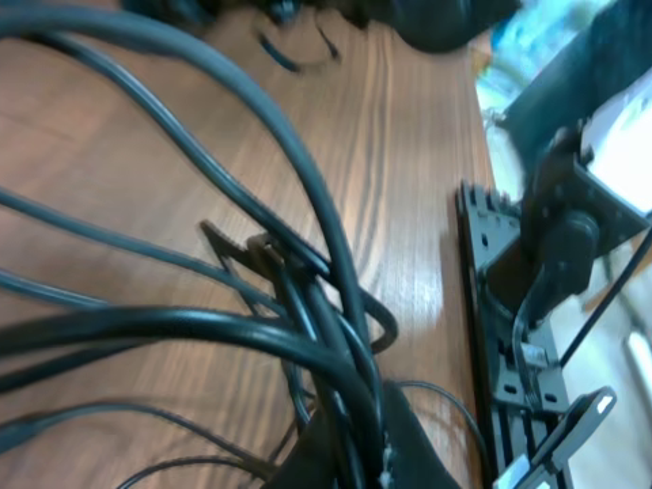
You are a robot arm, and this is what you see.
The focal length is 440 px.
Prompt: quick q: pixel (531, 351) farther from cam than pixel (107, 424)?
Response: yes

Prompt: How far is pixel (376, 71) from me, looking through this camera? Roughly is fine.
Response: Roughly 60 cm.

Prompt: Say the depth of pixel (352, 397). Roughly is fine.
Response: It's roughly 7 cm from the lens.

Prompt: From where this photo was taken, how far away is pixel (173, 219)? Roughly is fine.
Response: Pixel (173, 219) sits about 36 cm away.

